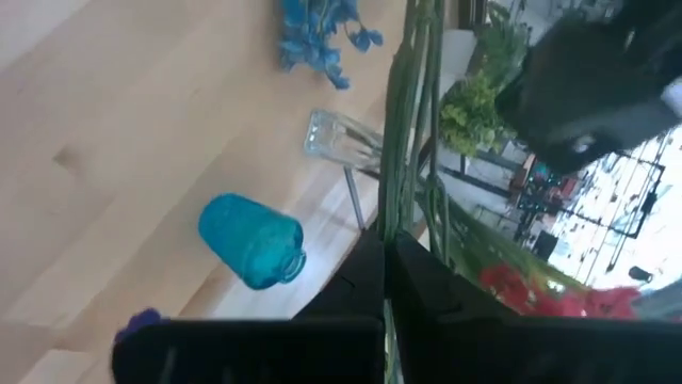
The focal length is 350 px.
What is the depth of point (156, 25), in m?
0.22
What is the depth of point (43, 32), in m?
0.18
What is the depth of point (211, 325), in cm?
3.5
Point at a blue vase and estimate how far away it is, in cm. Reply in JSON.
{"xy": [249, 234], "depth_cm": 28.8}
